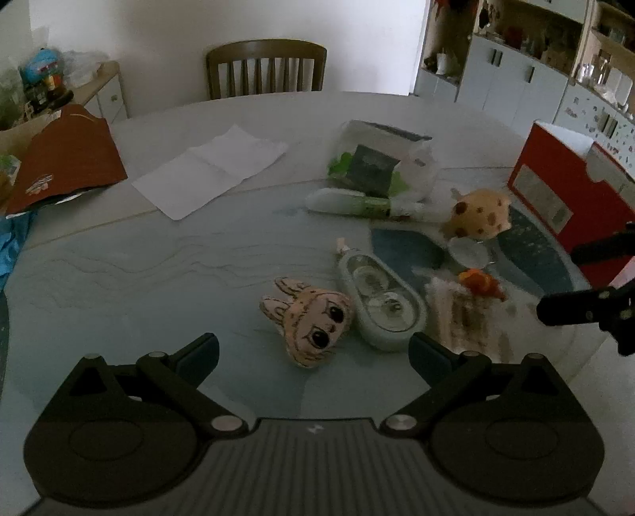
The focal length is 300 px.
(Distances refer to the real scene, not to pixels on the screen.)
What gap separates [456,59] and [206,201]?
3.085 meters

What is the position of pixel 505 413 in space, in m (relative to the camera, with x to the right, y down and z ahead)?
(0.046, 0.036, 0.054)

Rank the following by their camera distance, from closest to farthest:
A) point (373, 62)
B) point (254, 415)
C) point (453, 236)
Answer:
1. point (254, 415)
2. point (453, 236)
3. point (373, 62)

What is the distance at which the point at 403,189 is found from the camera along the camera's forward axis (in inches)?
10.85

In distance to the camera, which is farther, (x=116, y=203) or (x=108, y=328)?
(x=116, y=203)

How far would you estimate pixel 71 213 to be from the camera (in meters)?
0.258

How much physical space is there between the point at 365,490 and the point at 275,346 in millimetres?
152

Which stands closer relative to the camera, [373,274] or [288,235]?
[373,274]

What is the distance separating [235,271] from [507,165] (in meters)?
0.449

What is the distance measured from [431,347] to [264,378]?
0.105m

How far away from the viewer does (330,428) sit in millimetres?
58

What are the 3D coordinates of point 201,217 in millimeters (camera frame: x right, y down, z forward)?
(-105, -43, 260)

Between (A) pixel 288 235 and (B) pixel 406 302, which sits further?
(A) pixel 288 235

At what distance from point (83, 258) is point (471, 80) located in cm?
283.5

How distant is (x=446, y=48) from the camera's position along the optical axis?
220.1 cm

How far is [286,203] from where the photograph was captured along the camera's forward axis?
279 millimetres

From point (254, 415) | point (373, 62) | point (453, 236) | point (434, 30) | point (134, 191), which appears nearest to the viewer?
point (254, 415)

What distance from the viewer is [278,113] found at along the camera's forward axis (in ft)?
1.380

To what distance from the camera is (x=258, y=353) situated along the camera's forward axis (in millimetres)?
184

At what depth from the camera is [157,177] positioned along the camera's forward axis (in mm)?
299

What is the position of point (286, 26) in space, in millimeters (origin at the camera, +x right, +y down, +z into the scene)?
(-110, -908, 866)

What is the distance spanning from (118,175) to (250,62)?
92.3 cm

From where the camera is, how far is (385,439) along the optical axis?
5.4 centimetres
